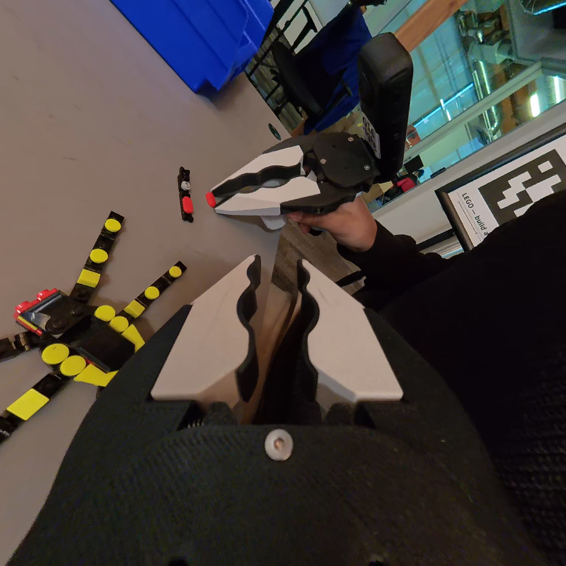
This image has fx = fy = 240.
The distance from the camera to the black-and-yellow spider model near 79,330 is 10.6 cm.
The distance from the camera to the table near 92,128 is 17.2 cm.
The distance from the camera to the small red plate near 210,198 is 23.3 cm.
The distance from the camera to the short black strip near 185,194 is 20.9 cm.
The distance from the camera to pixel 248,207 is 22.6 cm.
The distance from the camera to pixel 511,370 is 15.3 cm.
